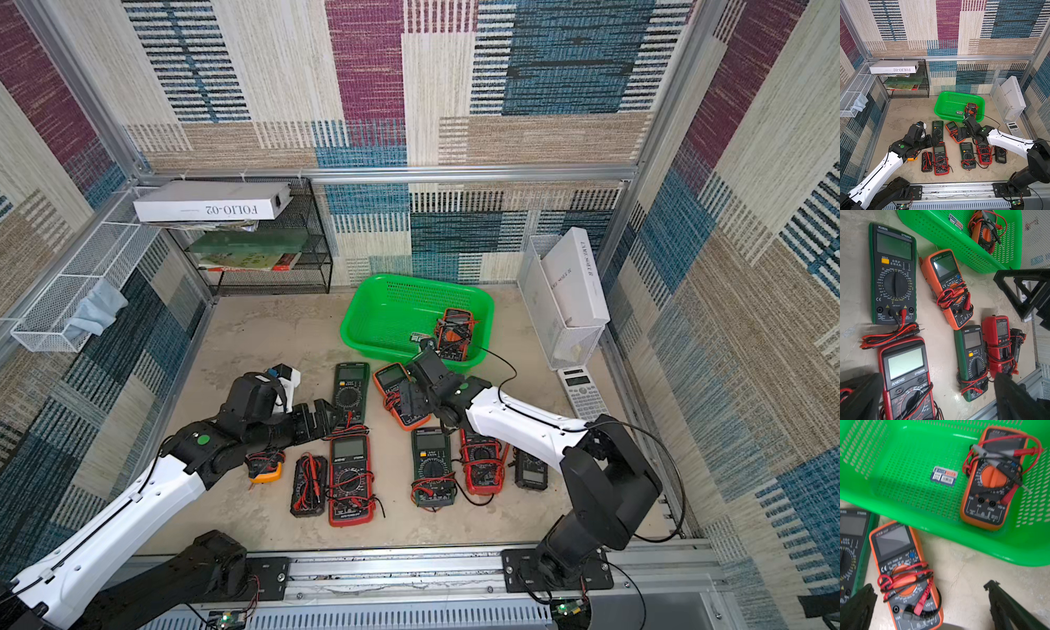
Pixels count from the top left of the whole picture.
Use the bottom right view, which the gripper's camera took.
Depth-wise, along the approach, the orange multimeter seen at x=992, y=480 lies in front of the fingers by 147 millimetres.
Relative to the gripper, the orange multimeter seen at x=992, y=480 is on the right.
